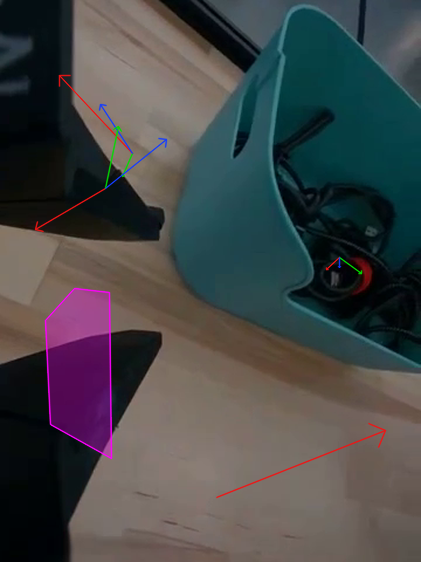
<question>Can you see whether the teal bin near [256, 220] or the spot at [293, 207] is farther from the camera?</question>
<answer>spot at [293, 207]</answer>
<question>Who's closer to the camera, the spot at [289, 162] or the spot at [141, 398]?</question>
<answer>spot at [141, 398]</answer>
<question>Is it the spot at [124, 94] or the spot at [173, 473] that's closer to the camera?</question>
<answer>spot at [173, 473]</answer>
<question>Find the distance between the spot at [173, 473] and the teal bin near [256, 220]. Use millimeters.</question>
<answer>155</answer>
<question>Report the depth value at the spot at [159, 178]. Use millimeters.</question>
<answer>269</answer>
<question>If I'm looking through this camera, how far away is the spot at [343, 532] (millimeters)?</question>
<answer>293</answer>
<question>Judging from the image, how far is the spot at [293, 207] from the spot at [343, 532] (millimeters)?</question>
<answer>247</answer>
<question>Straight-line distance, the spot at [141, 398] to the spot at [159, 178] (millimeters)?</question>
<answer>149</answer>
